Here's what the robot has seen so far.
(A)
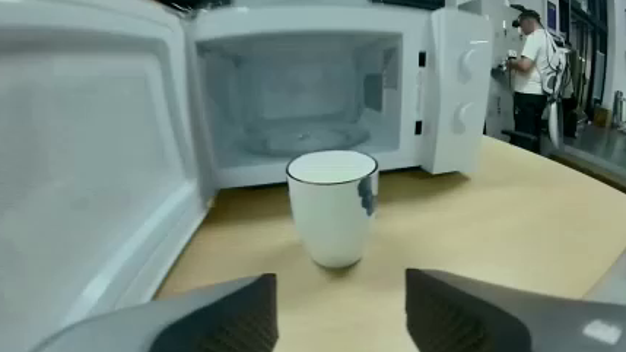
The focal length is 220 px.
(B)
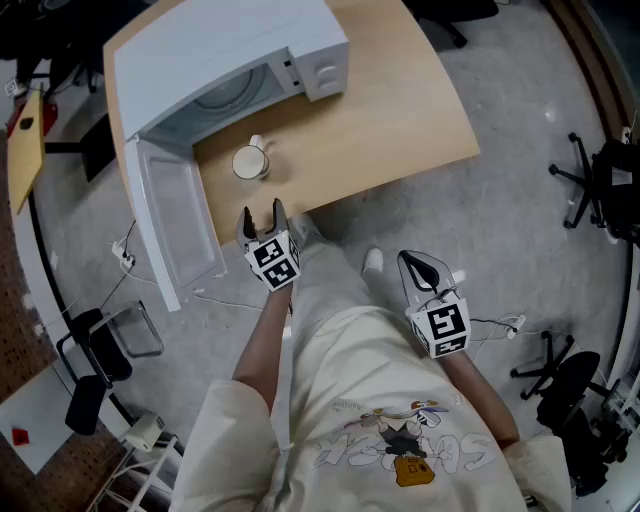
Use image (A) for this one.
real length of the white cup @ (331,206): 4.7 inches
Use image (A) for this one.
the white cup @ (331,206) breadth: 2.9 inches
